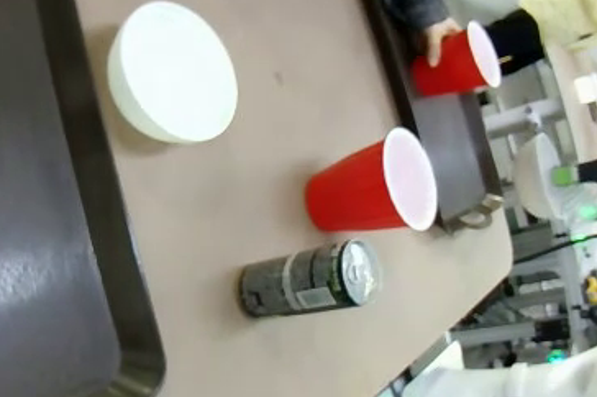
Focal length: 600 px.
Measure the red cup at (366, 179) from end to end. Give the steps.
True span ≈ 12.5 cm
Edges: (310, 179), (433, 179)
Span in the image = 433 − 310 = 123 px
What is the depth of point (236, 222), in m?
0.52
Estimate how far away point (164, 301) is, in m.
0.45
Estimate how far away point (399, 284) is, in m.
0.70
